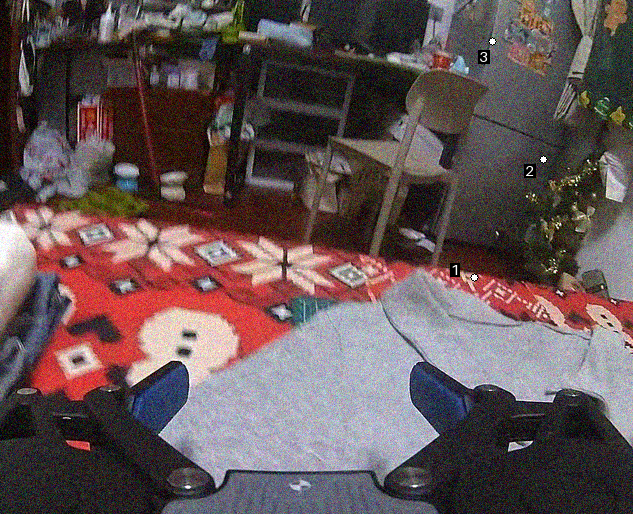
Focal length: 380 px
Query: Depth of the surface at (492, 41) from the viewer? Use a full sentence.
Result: The surface at (492, 41) sits 50.0 inches from the camera.
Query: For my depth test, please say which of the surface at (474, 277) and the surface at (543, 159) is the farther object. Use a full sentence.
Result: Of the surface at (474, 277) and the surface at (543, 159), the one sitting further away is the surface at (543, 159).
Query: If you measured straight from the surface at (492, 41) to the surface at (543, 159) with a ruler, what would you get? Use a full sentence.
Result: The surface at (492, 41) and the surface at (543, 159) are 23.6 inches apart.
